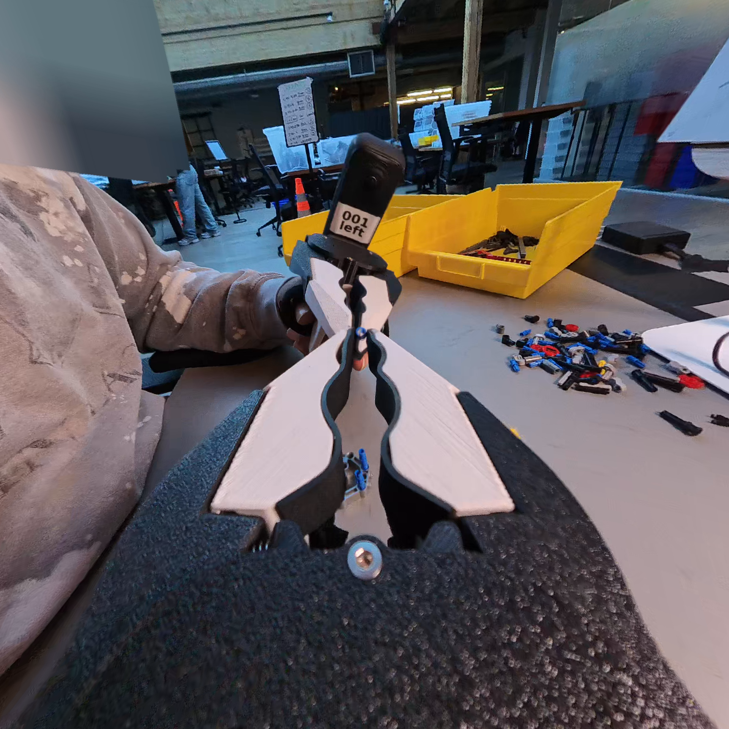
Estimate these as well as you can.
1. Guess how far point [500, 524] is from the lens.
6.1 centimetres.
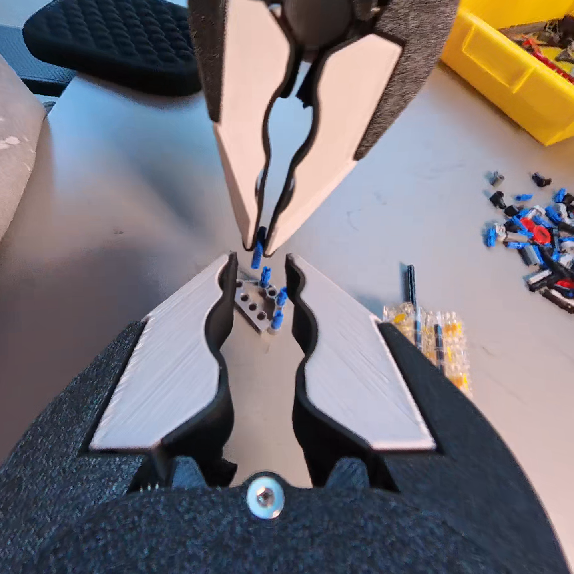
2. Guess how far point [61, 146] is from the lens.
24.0 centimetres.
